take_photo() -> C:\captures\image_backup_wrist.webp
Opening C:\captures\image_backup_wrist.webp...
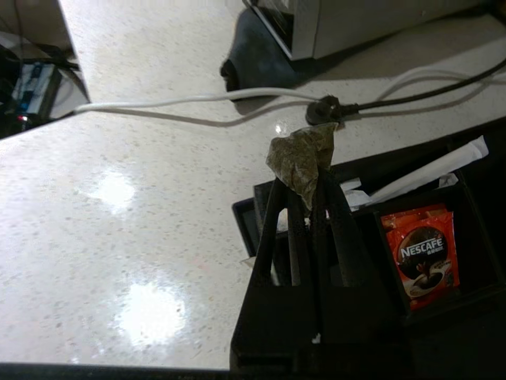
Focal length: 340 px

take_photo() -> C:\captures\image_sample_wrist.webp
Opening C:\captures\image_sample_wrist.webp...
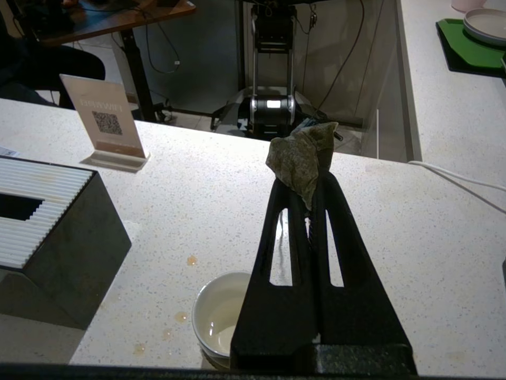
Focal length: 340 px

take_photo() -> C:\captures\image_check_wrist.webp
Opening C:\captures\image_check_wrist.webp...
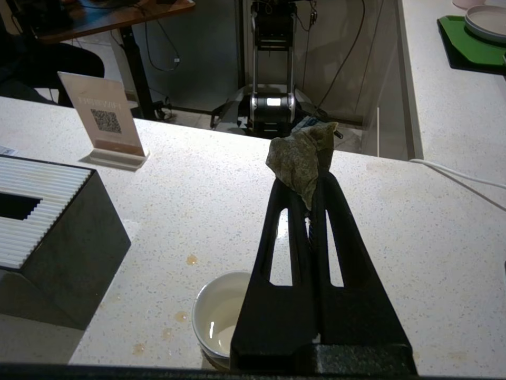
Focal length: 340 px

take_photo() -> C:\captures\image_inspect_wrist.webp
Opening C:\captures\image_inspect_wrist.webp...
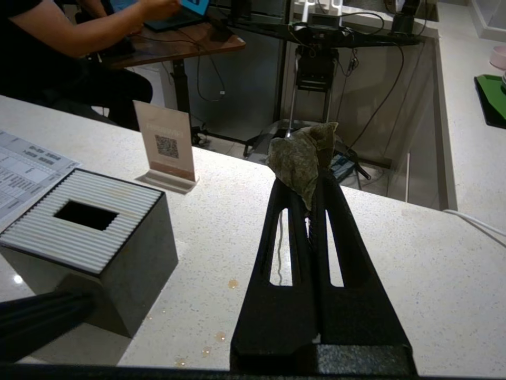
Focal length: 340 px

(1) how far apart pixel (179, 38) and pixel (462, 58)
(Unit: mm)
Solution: about 989 millimetres
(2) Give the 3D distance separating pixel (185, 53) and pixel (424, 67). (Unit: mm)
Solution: about 937 millimetres
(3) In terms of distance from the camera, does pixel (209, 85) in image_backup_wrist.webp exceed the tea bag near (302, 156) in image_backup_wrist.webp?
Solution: yes
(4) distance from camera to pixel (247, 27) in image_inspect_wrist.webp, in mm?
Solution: about 1315 millimetres
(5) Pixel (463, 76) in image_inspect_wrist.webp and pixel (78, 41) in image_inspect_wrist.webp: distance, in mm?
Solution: about 1150 millimetres
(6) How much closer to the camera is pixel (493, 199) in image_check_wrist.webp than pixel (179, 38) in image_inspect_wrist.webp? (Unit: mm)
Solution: 725 millimetres
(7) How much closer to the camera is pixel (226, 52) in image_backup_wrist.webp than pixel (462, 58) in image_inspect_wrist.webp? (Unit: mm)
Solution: 685 millimetres
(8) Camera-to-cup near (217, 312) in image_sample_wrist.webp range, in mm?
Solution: about 364 millimetres
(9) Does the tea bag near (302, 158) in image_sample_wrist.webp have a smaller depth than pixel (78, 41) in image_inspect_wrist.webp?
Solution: yes
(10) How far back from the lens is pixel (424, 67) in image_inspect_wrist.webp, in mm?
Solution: about 1324 millimetres
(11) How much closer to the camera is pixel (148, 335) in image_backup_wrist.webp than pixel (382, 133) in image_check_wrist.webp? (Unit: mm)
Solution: 834 millimetres
